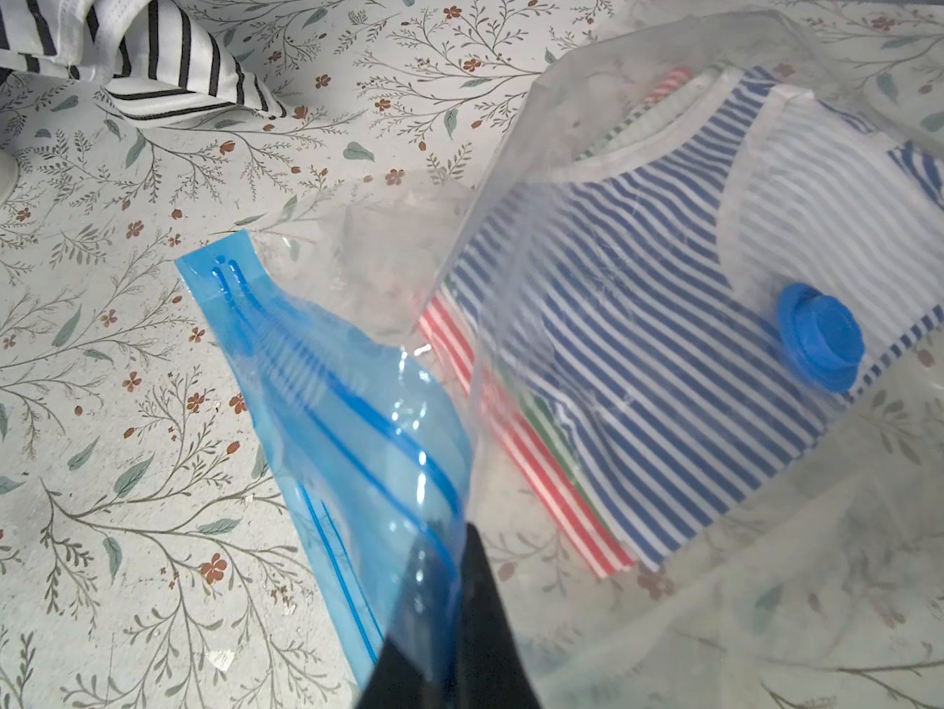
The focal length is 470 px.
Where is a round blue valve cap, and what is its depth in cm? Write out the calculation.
Pixel: (821, 331)
Edges: (800, 374), (836, 299)
Size in pixels = √((836 - 800)² + (374 - 299)²) = 83 px
Physical size ≈ 4.2 cm
Distance from the camera = focal length × physical size / size in pixels = 470 × 4.2 / 83 = 23.8 cm
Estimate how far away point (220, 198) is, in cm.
41.5
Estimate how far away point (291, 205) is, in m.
0.40
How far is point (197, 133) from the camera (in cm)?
45.4
